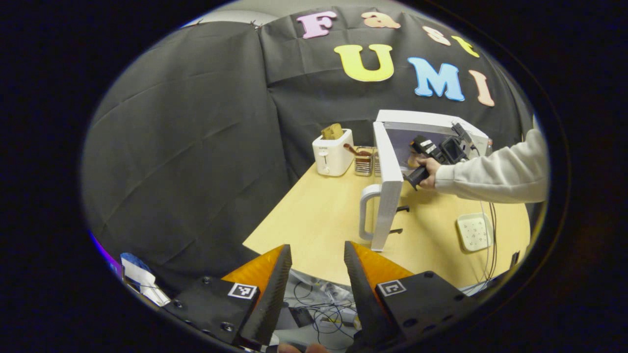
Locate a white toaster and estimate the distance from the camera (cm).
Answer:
[333, 157], 64.4 cm

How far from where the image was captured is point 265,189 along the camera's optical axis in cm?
100.3

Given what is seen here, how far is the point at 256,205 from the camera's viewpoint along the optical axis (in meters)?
0.961

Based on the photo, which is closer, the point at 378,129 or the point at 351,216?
the point at 378,129

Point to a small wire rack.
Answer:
[363, 164]

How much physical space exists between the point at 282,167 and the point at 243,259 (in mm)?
823

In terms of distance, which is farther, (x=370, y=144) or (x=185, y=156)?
(x=370, y=144)

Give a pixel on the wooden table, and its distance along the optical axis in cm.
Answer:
[314, 215], 52.3 cm

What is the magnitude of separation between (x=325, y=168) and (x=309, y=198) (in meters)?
0.181

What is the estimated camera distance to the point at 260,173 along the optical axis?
37.27 inches

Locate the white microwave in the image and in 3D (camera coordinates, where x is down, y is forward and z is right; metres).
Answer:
(431, 120), at (-0.270, 0.456, 0.476)

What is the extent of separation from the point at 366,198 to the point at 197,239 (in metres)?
0.867

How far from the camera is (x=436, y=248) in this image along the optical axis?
292 mm

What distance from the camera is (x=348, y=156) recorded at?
2.316 feet

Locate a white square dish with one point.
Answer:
[473, 231]

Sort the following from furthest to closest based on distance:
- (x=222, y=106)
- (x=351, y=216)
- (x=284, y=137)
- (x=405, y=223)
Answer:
(x=284, y=137) → (x=222, y=106) → (x=351, y=216) → (x=405, y=223)

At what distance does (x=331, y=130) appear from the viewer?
0.674m

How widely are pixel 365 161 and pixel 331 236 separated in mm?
379

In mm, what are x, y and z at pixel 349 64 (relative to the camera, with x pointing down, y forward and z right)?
(-767, 671, 205)

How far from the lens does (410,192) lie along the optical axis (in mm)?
511

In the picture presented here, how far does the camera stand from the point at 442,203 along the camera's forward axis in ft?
1.374

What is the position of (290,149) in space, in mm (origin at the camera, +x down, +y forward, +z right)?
(-244, 1121, -174)
